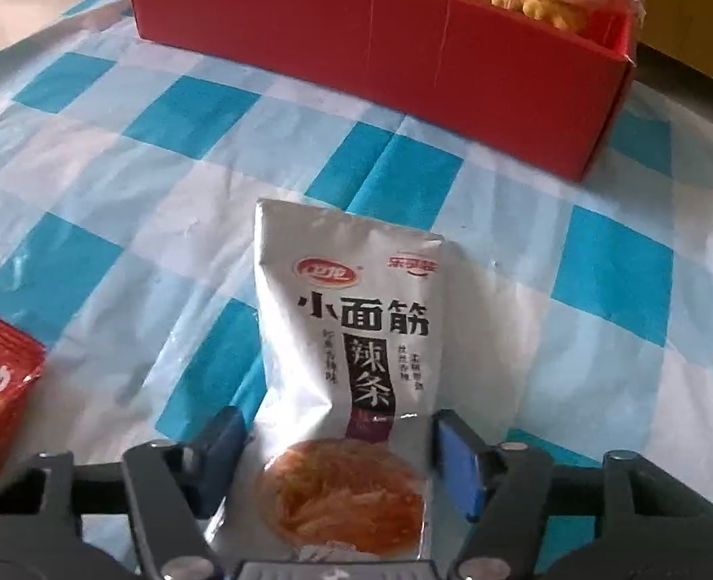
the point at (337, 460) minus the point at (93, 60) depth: -0.153 m
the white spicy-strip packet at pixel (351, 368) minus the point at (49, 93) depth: -0.120 m
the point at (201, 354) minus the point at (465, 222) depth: -0.035 m
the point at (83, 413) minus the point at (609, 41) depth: -0.066 m
